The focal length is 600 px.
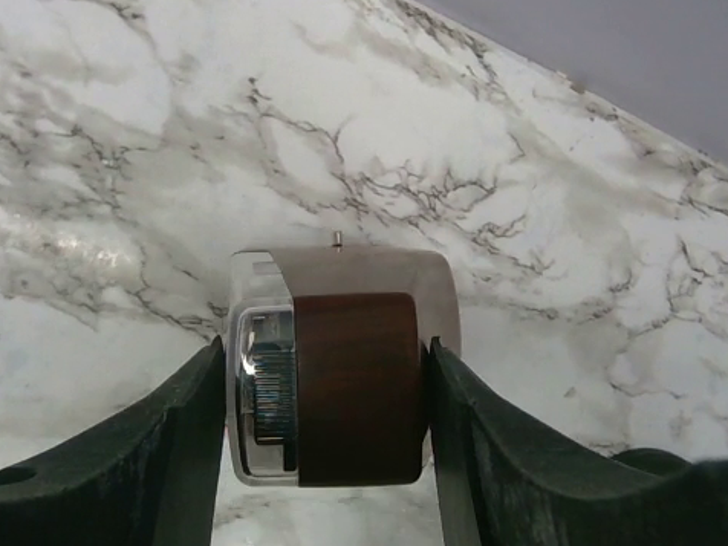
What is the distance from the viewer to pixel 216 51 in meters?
0.313

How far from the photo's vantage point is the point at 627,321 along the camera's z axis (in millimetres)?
365

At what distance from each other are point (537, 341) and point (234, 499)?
191mm

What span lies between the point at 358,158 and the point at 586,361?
0.592 ft

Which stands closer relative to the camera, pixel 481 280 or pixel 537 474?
pixel 537 474

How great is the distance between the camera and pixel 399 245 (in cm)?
33.3

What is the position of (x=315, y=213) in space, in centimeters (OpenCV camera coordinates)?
(-2.6, -3.2, 32.4)

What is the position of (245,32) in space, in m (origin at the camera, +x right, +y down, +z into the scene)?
(-0.063, -0.127, 0.316)

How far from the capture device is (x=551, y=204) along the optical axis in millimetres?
354

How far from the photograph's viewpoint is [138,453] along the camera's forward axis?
83 millimetres

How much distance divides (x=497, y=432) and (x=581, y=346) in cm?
29.0

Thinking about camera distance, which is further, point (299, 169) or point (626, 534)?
point (299, 169)

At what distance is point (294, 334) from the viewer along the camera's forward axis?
141mm

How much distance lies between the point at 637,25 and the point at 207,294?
0.295 m

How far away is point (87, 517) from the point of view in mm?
63

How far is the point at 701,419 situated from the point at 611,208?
0.146 metres

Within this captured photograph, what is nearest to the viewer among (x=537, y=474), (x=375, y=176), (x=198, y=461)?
(x=537, y=474)

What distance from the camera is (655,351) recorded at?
14.53 inches

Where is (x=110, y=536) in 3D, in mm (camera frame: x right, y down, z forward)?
(-29, 30, 67)

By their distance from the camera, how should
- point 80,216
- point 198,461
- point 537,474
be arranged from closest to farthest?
point 537,474
point 198,461
point 80,216

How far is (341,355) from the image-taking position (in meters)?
0.140

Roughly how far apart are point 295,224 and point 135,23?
13.0cm

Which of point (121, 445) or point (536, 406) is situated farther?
point (536, 406)
